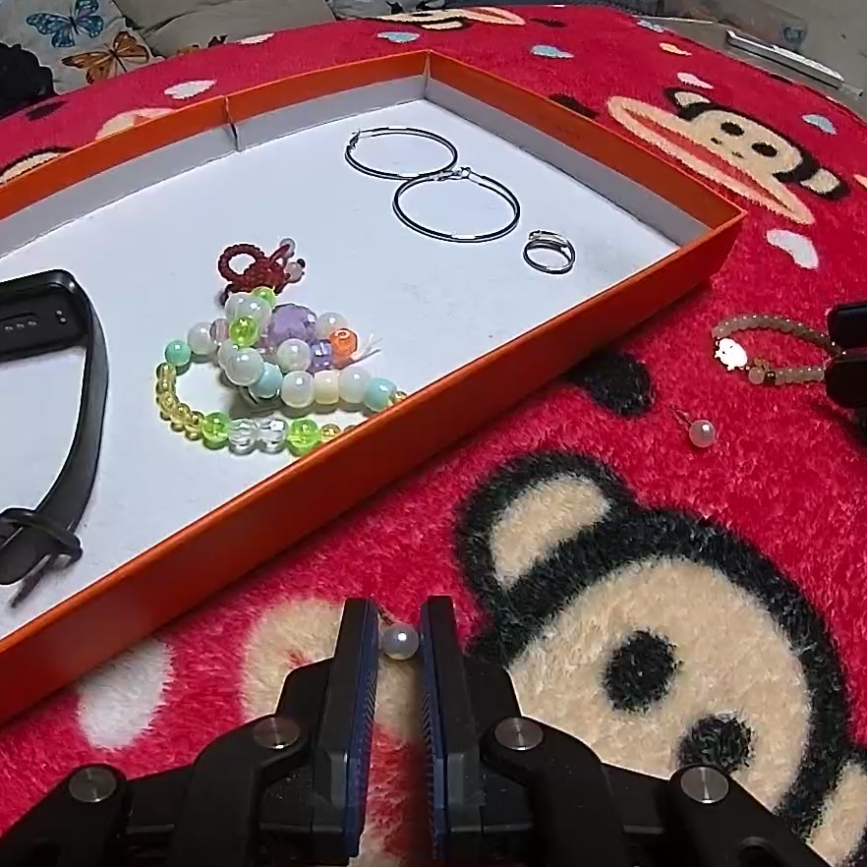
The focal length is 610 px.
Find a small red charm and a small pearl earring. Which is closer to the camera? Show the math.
Small red charm: pixel (256, 261), depth ~ 20.9 cm
Small pearl earring: pixel (399, 640), depth ~ 13.7 cm
Depths: 13.7 < 20.9
Closer to the camera: small pearl earring
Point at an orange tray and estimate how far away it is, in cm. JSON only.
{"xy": [303, 483], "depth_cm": 13.2}
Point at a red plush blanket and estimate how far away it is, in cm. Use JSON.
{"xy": [745, 520], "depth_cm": 16.2}
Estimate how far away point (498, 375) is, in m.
0.16
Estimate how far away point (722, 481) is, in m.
0.17
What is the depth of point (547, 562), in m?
0.15
